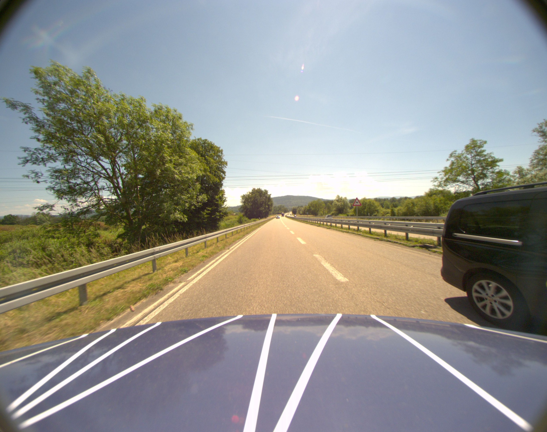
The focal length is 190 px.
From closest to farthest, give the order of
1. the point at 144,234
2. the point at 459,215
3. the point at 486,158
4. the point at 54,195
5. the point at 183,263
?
1. the point at 459,215
2. the point at 183,263
3. the point at 54,195
4. the point at 144,234
5. the point at 486,158

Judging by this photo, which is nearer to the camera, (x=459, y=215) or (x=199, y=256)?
(x=459, y=215)

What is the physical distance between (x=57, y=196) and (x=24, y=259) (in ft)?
35.6

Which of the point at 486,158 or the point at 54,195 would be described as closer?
the point at 54,195

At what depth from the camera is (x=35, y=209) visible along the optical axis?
336 inches

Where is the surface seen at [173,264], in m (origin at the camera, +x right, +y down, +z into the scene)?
(-3.56, 1.62, 6.78)

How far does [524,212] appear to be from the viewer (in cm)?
321

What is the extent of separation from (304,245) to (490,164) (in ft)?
111

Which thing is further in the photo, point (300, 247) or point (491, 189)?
point (491, 189)

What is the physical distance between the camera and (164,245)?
45.9 ft

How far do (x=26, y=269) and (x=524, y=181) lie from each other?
44.1m

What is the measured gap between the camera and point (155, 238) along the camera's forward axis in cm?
1420

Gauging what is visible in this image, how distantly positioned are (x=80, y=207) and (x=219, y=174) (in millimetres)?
11926

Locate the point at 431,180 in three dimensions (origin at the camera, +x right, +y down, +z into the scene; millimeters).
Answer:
(26028, -6191, 31796)

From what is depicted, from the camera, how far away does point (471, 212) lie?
3242 mm

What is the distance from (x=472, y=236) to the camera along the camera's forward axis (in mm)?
2846

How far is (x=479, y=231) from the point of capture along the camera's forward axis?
275cm

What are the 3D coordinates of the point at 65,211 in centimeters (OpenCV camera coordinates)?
(-1140, -35, 1050)

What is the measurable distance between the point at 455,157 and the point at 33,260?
49418mm

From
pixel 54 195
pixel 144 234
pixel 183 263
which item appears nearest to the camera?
pixel 183 263

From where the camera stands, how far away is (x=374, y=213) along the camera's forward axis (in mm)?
59486

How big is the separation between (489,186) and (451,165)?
5486mm

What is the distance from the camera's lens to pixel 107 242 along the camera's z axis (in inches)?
843
